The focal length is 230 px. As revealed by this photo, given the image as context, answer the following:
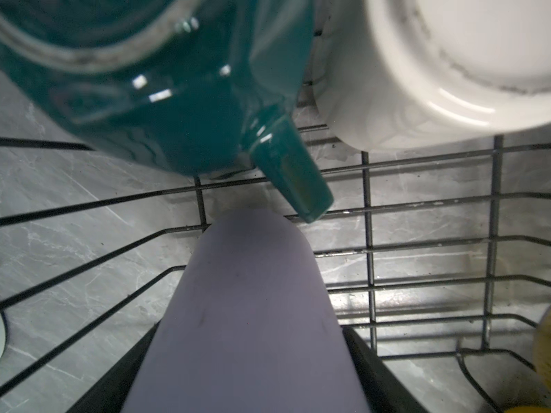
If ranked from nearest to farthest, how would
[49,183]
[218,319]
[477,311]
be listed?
[218,319]
[49,183]
[477,311]

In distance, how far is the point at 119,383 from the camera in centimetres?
6.1

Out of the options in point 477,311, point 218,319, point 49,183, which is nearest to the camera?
point 218,319

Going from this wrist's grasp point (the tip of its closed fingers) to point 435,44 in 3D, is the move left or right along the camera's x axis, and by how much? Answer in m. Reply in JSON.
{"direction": "right", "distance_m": 0.050}

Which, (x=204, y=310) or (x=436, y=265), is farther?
(x=436, y=265)

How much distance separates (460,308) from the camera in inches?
7.53

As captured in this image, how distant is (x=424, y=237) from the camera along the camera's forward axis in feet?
0.60

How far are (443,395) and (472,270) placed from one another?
0.10 meters

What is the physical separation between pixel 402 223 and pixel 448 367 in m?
0.12

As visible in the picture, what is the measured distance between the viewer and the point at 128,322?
18.3 centimetres

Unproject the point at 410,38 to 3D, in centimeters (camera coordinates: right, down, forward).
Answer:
(3.4, -4.0, 6.3)

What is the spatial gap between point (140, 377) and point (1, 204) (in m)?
0.22

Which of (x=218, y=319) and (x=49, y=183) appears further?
(x=49, y=183)

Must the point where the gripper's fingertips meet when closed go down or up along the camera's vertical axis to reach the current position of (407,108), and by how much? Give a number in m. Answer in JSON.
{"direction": "up", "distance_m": 0.080}

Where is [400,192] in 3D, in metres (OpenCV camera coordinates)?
(0.089, -0.009, 0.176)

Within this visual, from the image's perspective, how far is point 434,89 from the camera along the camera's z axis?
0.216 ft

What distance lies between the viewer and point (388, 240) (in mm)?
181

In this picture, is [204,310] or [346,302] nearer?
[204,310]

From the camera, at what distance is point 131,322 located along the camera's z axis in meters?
0.18

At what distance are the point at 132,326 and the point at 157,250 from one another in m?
0.07

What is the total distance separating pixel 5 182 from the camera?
0.16 m

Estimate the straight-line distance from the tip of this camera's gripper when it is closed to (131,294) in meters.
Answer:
0.14

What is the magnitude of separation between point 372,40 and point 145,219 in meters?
0.17

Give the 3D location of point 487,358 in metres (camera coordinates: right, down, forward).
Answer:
(0.165, 0.112, 0.197)

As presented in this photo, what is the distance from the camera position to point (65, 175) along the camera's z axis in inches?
6.52

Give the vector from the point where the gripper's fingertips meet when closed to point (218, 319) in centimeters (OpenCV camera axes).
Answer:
(-0.7, -2.1, -2.6)

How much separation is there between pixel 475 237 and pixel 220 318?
0.20m
